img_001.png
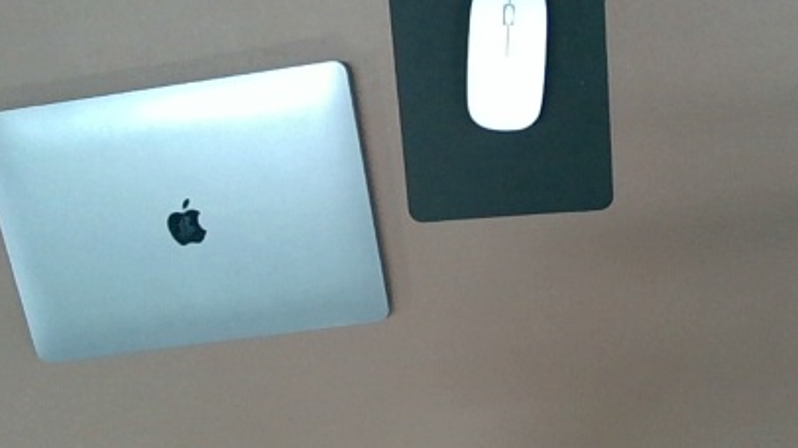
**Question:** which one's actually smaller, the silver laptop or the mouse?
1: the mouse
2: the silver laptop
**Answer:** 1: the mouse

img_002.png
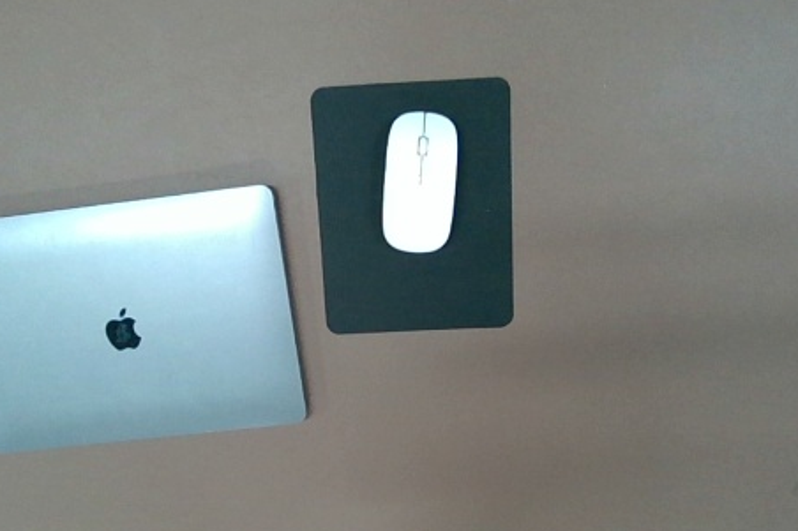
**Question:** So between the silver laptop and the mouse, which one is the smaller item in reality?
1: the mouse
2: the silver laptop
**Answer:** 1: the mouse

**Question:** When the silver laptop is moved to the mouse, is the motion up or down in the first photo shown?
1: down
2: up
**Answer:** 2: up

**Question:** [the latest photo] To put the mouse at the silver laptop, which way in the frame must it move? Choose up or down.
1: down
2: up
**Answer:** 1: down

